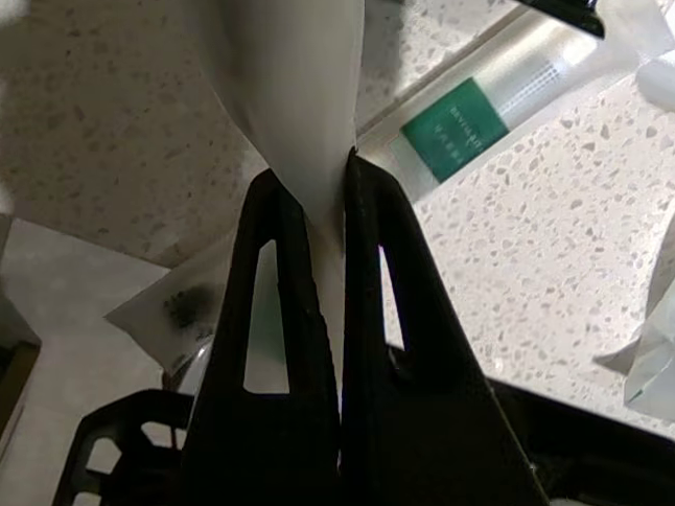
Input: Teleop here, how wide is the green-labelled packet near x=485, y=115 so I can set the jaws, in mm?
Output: about 28 millimeters
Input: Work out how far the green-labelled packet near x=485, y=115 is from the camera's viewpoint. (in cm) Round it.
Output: about 22 centimeters
